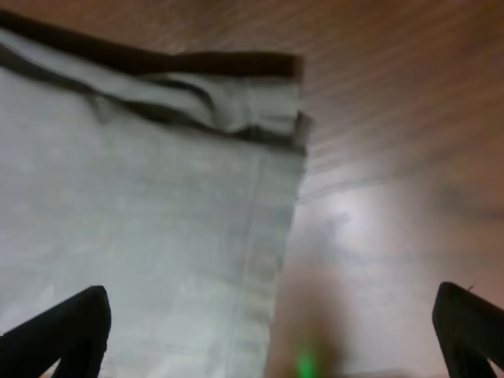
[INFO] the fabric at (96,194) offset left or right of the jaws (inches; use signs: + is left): 3.8
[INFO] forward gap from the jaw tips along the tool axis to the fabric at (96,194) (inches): 3.8
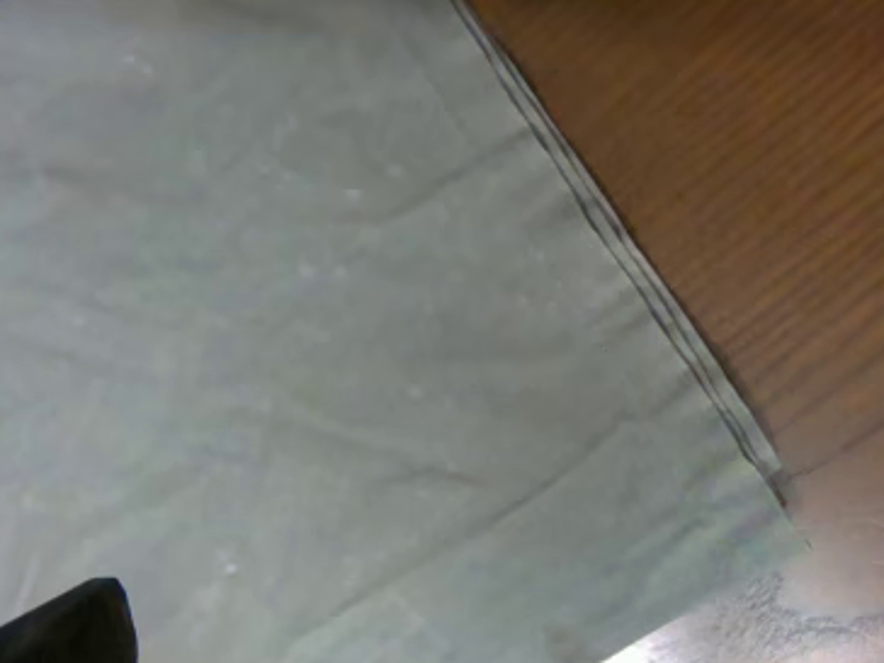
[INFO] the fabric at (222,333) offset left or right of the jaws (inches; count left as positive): 3.7
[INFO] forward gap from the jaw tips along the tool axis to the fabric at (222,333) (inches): 6.1
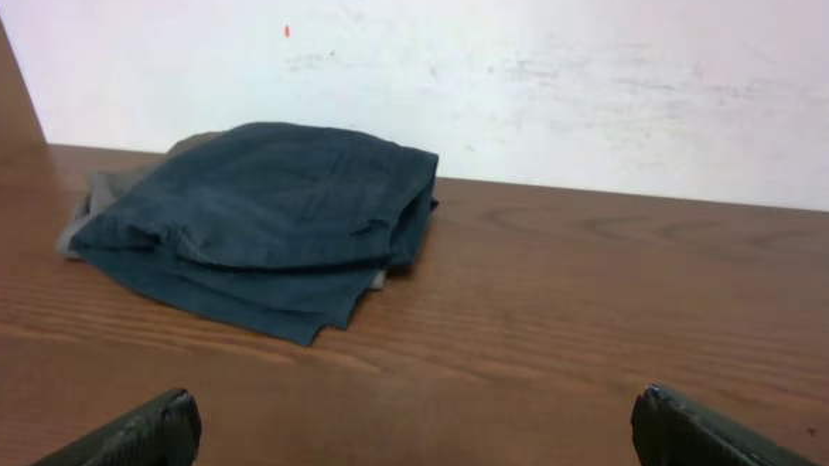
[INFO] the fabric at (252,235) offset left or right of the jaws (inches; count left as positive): 5.4
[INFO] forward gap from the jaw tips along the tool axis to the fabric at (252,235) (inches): 10.9
